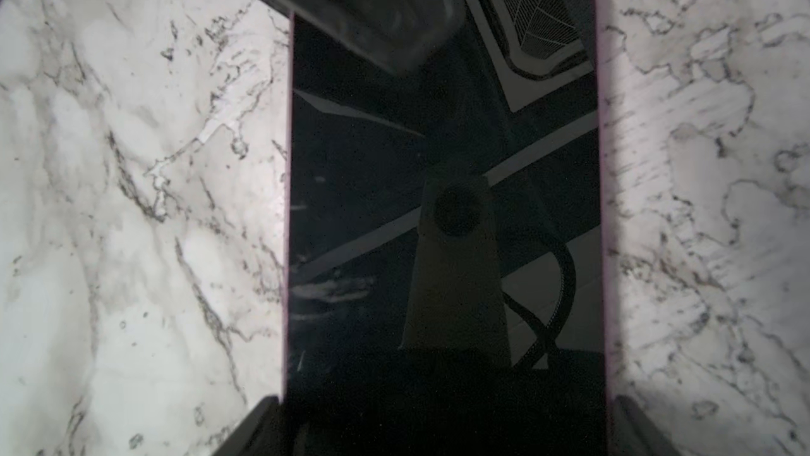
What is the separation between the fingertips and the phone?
1.2 cm
